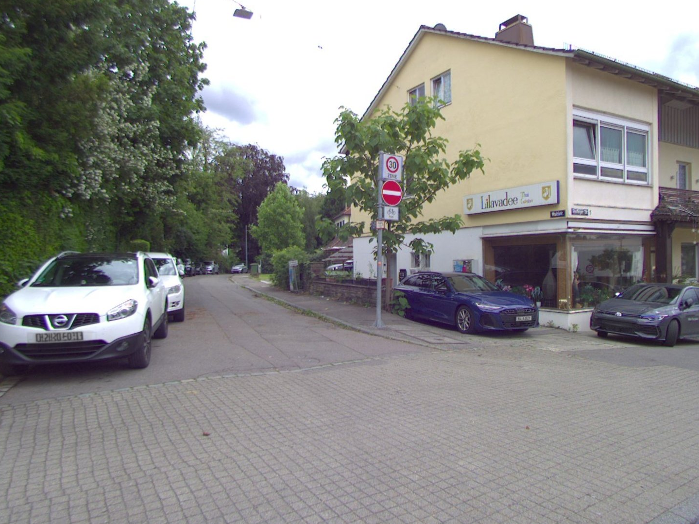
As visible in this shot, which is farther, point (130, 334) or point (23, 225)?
point (23, 225)

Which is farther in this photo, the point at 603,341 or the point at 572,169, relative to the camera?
the point at 572,169

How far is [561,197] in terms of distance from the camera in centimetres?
1300

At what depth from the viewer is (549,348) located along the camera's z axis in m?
9.45

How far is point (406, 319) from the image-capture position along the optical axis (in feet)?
41.7

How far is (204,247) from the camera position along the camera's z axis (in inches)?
2191

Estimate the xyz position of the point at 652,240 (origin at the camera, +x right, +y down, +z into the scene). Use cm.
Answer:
(949, -64, 1517)

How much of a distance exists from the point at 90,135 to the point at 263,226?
117 ft

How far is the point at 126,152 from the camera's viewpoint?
42.3 ft

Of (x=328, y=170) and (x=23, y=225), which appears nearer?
(x=23, y=225)

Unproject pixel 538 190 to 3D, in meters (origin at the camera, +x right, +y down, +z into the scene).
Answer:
(5.27, -1.91, 13.45)

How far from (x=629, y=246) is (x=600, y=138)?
3.44m

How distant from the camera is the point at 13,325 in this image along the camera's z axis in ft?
18.7

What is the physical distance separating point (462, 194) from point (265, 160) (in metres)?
66.9

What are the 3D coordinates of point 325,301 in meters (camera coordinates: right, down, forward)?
(-0.82, 1.28, 16.16)

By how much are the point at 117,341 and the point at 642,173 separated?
1526cm

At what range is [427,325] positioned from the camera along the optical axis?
12.0 m

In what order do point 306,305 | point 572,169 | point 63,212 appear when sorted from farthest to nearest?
1. point 306,305
2. point 572,169
3. point 63,212

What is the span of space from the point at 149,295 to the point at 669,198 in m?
15.3

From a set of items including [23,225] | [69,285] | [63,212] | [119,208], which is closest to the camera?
[69,285]

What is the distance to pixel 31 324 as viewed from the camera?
5.73m

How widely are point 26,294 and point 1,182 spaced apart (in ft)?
12.7

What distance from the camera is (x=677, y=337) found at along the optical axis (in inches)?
435
